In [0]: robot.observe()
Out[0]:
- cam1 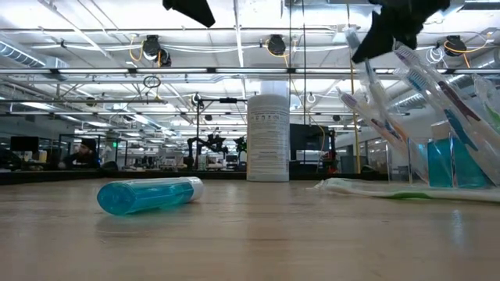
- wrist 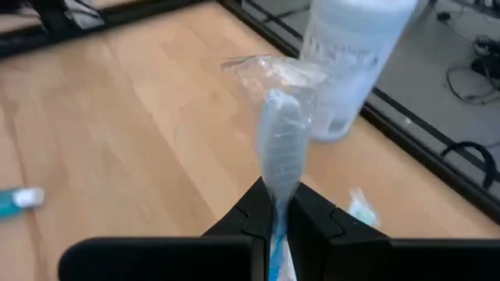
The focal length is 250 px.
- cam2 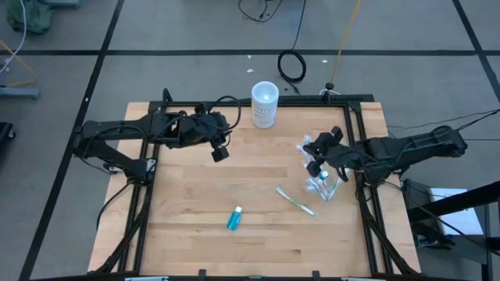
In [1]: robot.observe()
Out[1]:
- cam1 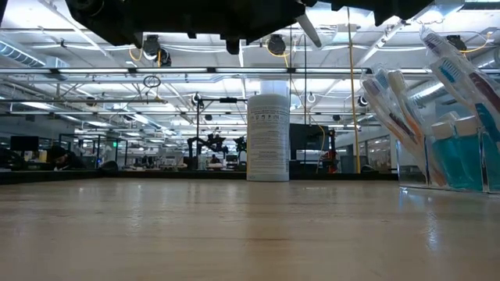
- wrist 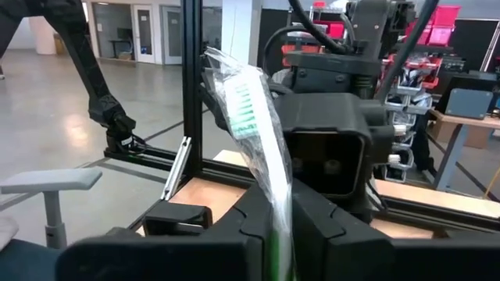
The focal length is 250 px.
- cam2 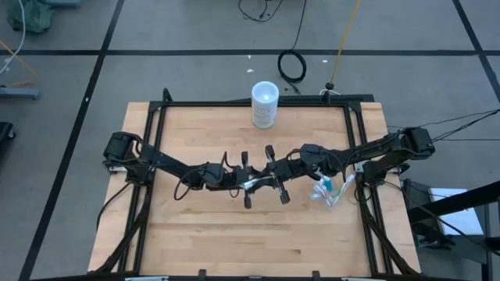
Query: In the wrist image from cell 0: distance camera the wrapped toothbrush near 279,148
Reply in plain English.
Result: 86 millimeters.
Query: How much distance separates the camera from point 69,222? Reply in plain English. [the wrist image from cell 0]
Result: Maybe 313 millimeters.
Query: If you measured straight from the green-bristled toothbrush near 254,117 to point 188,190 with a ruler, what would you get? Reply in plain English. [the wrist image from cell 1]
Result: Looks like 529 millimeters.
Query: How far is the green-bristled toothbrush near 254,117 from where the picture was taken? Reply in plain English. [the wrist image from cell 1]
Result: Depth: 98 millimeters.
